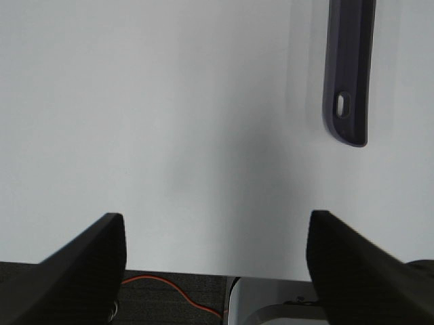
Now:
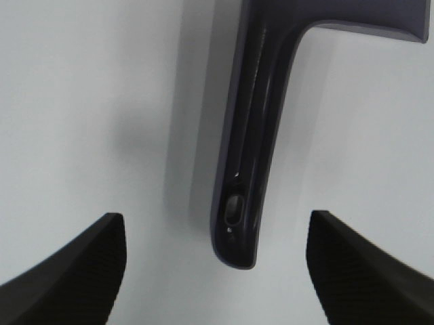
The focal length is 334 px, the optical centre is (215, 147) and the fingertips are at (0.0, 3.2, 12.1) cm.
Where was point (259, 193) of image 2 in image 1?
[363, 93]
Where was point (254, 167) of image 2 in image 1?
[356, 75]
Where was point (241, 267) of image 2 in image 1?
[355, 145]
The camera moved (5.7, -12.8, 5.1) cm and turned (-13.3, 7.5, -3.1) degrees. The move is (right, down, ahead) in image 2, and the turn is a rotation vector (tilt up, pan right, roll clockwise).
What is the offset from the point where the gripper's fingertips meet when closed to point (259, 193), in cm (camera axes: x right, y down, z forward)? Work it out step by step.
In image 1: (363, 93)
Lens distortion: small
With the camera's turn undone = (363, 93) rotated by (13.3, -7.5, 3.1) degrees = (325, 21)
Disparity in y = 21 - 193 = -172 px
Pixels from centre = 21 - 147 = -126 px
Depth = (focal length * move down - pixels from centre * move ahead) / disparity = (334 * (-12.8) - (-126) * 5.1) / (-172) = (-4275.2 - (-642.6)) / (-172) = -3632.6 / (-172) = 21.1 cm
Right of the camera = (x - centre x) * depth / focal length = (259 - 215) * 21.1 / 334 = 2.8 cm
Down from the camera = (y - centre y) * depth / focal length = (193 - 147) * 21.1 / 334 = 2.9 cm
From the fingertips = (right, down, depth) - fingertips = (2.8, 2.9, 21.1) - (0.0, 3.2, 12.1) = (2.8, -0.3, 9.0) cm
Between the fingers? no
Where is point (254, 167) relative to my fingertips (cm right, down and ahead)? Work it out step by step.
In image 1: (356, 75)
Lens distortion: small
With the camera's turn undone = (356, 75) rotated by (13.3, -7.5, 3.1) degrees = (321, 1)
Disparity in y = 1 - 167 = -166 px
Pixels from centre = 1 - 147 = -146 px
Depth = (focal length * move down - pixels from centre * move ahead) / disparity = (334 * (-12.8) - (-146) * 5.1) / (-166) = (-4275.2 - (-744.6)) / (-166) = -3530.6 / (-166) = 21.3 cm
Right of the camera = (x - centre x) * depth / focal length = (254 - 215) * 21.3 / 334 = 2.5 cm
Down from the camera = (y - centre y) * depth / focal length = (167 - 147) * 21.3 / 334 = 1.3 cm
From the fingertips = (right, down, depth) - fingertips = (2.5, 1.3, 21.3) - (0.0, 3.2, 12.1) = (2.5, -1.9, 9.2) cm
Between the fingers? no
